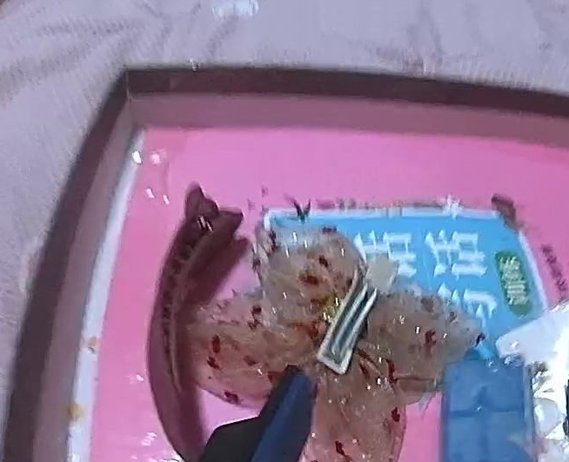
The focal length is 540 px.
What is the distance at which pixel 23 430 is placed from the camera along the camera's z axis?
151 millimetres

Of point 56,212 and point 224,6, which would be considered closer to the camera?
point 56,212

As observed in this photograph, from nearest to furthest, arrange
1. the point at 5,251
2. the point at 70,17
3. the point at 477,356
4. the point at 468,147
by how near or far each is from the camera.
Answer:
1. the point at 477,356
2. the point at 5,251
3. the point at 468,147
4. the point at 70,17

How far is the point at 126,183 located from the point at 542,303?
0.673ft

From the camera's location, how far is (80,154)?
220 millimetres

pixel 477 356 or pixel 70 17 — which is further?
pixel 70 17

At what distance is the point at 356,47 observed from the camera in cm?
33.7

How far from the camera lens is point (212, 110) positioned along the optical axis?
0.918 feet

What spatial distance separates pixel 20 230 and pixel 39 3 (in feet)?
0.747

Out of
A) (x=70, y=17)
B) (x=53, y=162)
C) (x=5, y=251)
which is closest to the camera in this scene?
(x=5, y=251)

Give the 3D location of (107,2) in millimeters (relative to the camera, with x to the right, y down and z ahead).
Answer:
(-141, -165, 361)

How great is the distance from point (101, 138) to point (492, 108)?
0.680 feet

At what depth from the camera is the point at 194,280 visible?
202 mm

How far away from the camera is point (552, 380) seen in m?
0.180

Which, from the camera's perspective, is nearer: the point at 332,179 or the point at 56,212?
the point at 56,212

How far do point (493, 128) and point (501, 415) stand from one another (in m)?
0.183

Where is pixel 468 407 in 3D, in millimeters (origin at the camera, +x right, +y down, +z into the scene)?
(58, 58, 161)

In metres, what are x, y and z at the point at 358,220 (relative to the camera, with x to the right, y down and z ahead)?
(0.034, -0.005, 0.244)

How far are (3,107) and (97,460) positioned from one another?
0.208 meters

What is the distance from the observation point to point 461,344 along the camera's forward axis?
0.183 m

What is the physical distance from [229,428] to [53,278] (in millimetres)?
125

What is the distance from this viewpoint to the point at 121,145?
26.5cm

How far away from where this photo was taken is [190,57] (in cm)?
32.0
